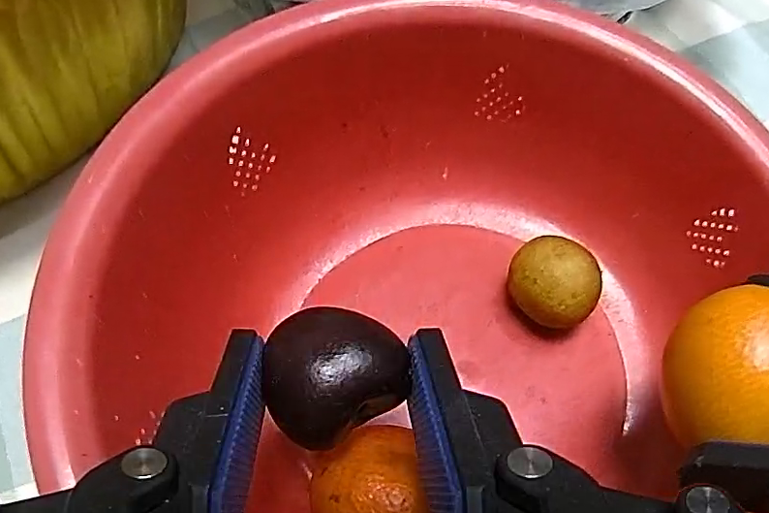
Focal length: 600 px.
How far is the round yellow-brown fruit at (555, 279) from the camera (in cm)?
16.4
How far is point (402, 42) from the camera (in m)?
0.168
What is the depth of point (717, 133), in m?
0.143
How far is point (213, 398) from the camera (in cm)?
9.6
